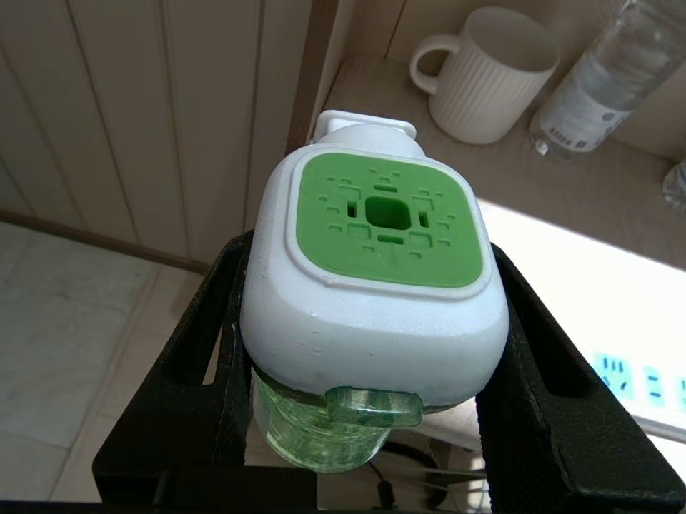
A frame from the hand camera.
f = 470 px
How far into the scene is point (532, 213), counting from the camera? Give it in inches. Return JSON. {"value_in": 17.6}
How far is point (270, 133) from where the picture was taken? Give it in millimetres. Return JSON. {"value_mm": 682}
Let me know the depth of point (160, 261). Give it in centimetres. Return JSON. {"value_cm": 110.9}
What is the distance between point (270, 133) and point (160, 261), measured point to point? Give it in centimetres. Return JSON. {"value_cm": 57.8}
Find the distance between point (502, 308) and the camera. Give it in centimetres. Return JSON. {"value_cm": 9.4}
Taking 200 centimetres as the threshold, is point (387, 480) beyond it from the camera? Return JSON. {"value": false}
